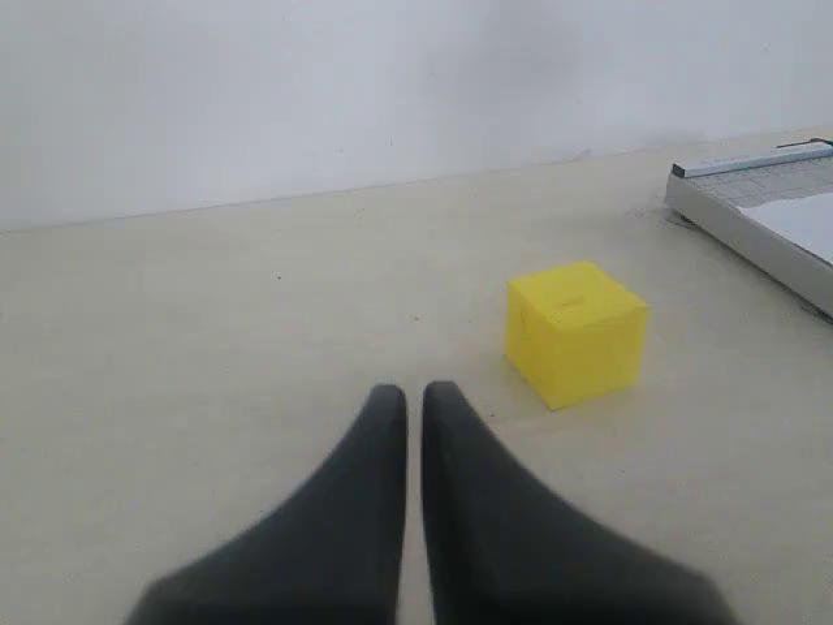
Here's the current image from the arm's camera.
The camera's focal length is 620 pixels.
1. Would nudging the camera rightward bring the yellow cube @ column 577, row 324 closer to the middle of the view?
Yes
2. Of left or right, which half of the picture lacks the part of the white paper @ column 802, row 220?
Left
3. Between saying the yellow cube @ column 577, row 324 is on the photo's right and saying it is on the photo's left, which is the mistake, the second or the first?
The second
